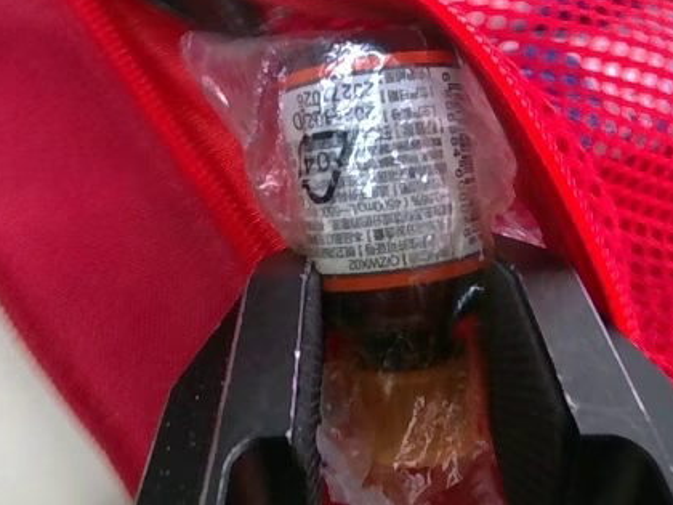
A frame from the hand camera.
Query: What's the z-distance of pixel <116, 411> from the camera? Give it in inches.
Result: approximately 4 in
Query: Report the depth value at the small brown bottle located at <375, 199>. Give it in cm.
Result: approximately 8 cm
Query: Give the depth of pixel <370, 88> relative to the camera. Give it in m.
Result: approximately 0.08 m
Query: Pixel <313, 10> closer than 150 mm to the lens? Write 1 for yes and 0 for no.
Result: 1
